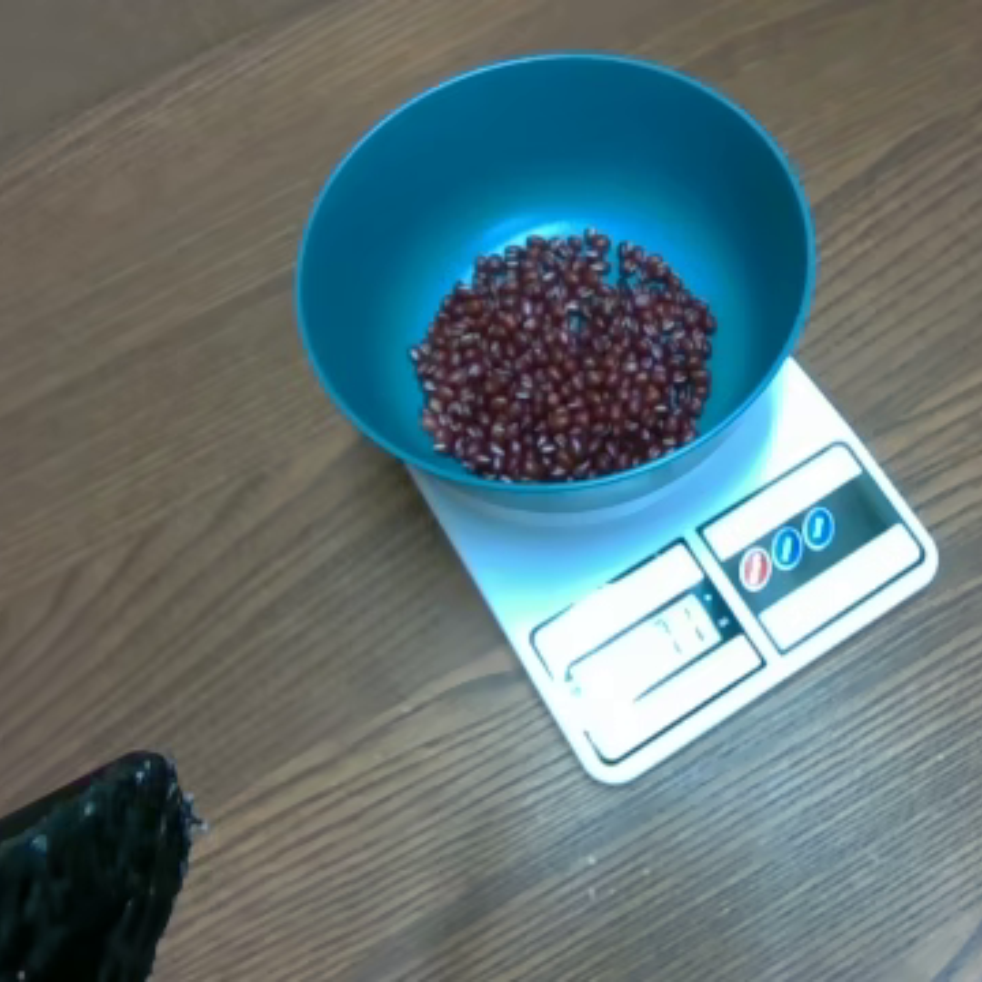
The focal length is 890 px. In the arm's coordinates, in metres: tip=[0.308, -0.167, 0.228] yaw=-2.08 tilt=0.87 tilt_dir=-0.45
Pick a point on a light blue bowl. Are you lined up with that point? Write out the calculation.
Light blue bowl: at (555, 145)
Spot straight below the gripper: (652, 859)
Error right in the image ≈ -0.034 m
Error up in the image ≈ 0.252 m
Image right, in the arm's axes = (cos(yaw), sin(yaw)) = (cos(-2.08), sin(-2.08)) = (-0.487, -0.873)
Image up, in the arm's axes = (-sin(yaw), cos(yaw)) = (0.873, -0.487)
Move = error right * image right + error up * image up = -0.034 * (-0.487, -0.873) + 0.252 * (0.873, -0.487) = (0.237, -0.093) m
Target = tip + move = (0.308, -0.167) + (0.237, -0.093) = (0.545, -0.260) m
Length of the move = sqrt(0.237^2 + (-0.093)^2) = 0.255 m
Lined up (within 0.02 m)? 0.255 >= 0.02, so no
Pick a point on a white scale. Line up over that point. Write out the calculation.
White scale: at (672, 598)
Spot straight below the gripper: (652, 859)
Error right in the image ≈ 0.008 m
Error up in the image ≈ 0.089 m
Image right, in the arm's axes = (cos(yaw), sin(yaw)) = (cos(-2.08), sin(-2.08)) = (-0.487, -0.873)
Image up, in the arm's axes = (-sin(yaw), cos(yaw)) = (0.873, -0.487)
Move = error right * image right + error up * image up = 0.008 * (-0.487, -0.873) + 0.089 * (0.873, -0.487) = (0.074, -0.050) m
Target = tip + move = (0.308, -0.167) + (0.074, -0.050) = (0.382, -0.217) m
Length of the move = sqrt(0.074^2 + (-0.050)^2) = 0.089 m
Lined up before the move (within 0.02 m)? 0.089 >= 0.02, so no
